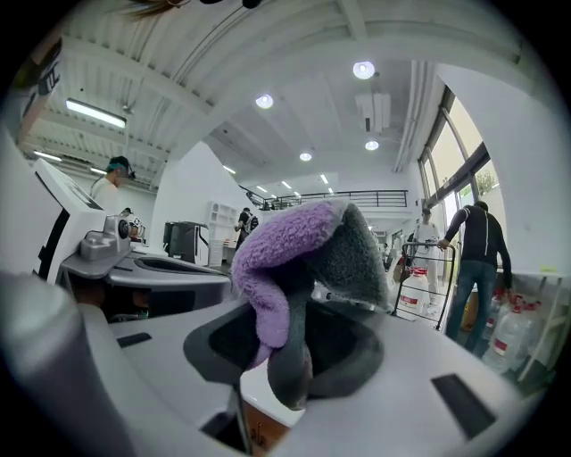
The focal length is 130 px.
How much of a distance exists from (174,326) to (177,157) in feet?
11.625

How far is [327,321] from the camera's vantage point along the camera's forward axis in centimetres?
6.8

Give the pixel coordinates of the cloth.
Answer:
(300, 254)

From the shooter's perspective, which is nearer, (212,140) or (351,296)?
(351,296)

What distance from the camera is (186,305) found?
0.083 meters

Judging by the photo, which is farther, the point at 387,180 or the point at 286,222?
the point at 387,180

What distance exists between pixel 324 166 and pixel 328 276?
250.19 inches

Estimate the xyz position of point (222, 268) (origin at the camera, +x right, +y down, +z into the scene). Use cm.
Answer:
(-179.6, 104.8, 355.8)

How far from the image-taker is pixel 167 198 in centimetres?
245.2

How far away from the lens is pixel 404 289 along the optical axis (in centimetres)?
109.1

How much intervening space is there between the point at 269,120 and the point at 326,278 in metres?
5.427

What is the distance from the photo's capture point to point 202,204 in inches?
133.63

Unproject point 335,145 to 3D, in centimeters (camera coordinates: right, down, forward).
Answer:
(192.1, -334.2, 458.4)

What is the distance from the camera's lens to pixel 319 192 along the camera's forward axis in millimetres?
6233

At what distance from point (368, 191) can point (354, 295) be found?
20.497 feet

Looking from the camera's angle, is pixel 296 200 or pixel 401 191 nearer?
pixel 401 191

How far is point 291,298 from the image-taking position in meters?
0.088

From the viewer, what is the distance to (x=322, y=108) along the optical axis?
3150mm
